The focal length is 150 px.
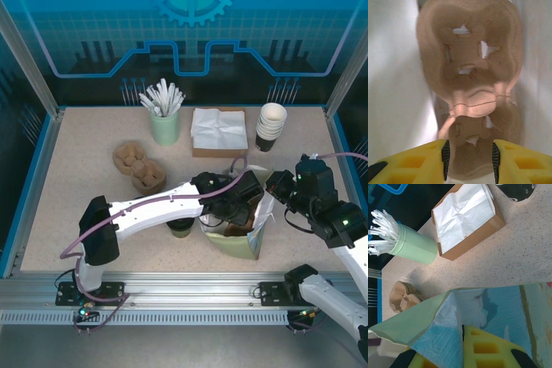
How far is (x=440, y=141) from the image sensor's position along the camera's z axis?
0.086m

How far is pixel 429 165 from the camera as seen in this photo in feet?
0.202

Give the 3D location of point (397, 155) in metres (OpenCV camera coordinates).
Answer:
(-0.029, 0.029, 0.071)

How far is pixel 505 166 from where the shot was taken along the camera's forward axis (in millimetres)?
62

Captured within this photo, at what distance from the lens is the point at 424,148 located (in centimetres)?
7.6

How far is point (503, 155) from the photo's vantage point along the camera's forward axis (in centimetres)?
6.7

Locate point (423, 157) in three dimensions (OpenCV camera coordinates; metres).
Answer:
(-0.017, 0.031, 0.071)

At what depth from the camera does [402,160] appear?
0.067 metres

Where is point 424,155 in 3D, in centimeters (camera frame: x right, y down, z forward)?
(-1.7, 3.0, 7.1)

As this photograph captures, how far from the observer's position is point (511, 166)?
59mm

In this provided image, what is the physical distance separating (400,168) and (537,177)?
53mm

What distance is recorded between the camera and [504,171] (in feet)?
0.204

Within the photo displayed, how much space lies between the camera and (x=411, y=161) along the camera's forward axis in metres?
0.072
